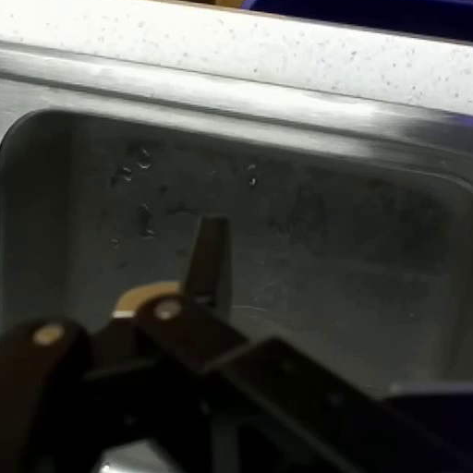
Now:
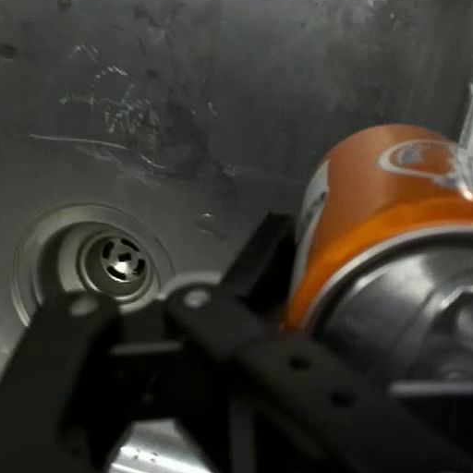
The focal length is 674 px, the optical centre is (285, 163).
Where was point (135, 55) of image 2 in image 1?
[269, 251]
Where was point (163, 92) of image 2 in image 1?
[291, 274]
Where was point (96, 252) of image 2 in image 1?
hidden
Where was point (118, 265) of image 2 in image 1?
hidden
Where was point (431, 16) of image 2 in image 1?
out of view
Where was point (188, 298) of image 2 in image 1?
on the gripper
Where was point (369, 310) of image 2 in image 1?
out of view
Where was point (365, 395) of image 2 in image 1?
on the gripper
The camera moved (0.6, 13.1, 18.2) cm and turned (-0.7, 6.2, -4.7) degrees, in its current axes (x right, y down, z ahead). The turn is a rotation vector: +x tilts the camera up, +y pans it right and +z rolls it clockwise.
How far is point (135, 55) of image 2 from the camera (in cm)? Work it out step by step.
In image 1: (269, 251)
Lens distortion: small
Without the rotation = (269, 251) rotated by (0.7, -6.2, 4.7) degrees = (189, 239)
Shift in y = 239 - 55 = 184 px
Pixels from centre = 239 - 163 = 76 px
Depth = (focal length * move down - pixels from centre * move ahead) / shift = (674 * 13.1 - 76 * 18.2) / 184 = (8829.4 - 1383.2) / 184 = 7446.2 / 184 = 40.5 cm
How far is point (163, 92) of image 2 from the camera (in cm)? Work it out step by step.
In image 1: (291, 274)
Lens distortion: small
Without the rotation = (291, 274) rotated by (0.7, -6.2, 4.7) degrees = (209, 263)
Shift in y = 263 - 92 = 171 px
Pixels from centre = 263 - 163 = 100 px
Depth = (focal length * move down - pixels from centre * move ahead) / shift = (674 * 13.1 - 100 * 18.2) / 171 = (8829.4 - 1820) / 171 = 7009.4 / 171 = 41.0 cm
